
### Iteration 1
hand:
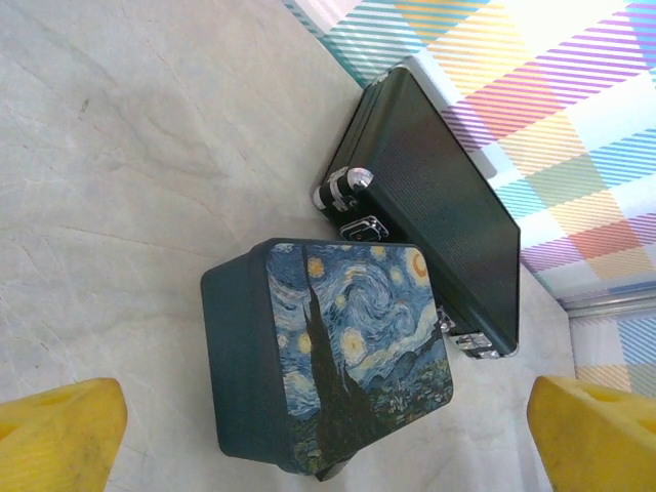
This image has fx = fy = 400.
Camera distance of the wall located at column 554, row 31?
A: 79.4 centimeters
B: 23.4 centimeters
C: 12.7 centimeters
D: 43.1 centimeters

D

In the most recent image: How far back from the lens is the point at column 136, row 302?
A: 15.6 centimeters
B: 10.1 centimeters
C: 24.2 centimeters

C


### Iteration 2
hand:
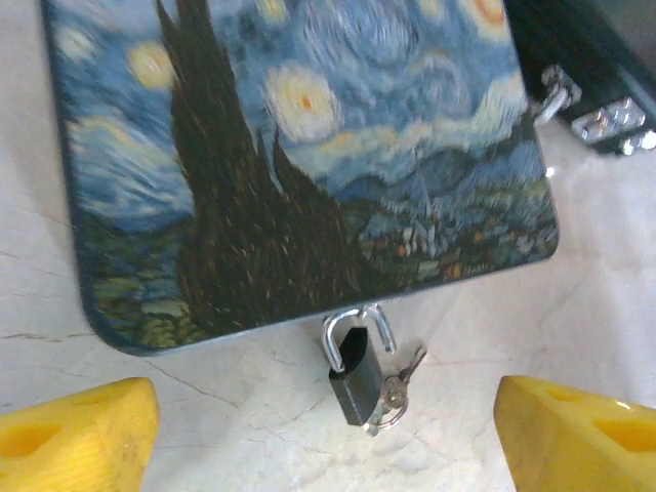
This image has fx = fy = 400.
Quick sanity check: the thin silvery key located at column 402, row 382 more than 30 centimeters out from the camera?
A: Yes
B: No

B

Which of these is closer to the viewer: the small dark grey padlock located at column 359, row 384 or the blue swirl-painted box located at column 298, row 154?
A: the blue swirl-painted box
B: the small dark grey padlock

A

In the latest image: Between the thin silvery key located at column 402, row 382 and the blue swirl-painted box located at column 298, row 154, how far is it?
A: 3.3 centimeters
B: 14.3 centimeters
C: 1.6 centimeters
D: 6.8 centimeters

B

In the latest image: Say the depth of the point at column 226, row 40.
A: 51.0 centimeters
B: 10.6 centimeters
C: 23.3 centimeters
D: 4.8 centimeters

B

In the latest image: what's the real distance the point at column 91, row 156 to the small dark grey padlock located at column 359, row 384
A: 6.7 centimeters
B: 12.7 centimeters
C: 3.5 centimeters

B

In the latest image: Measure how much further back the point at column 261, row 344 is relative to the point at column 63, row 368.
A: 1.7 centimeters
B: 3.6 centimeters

B

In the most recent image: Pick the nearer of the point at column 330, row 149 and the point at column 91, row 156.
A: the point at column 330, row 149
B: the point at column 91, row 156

B

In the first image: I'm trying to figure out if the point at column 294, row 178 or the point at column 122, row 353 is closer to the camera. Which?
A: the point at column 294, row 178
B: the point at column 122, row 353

B

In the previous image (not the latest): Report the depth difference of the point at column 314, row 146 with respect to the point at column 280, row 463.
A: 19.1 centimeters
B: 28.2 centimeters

A

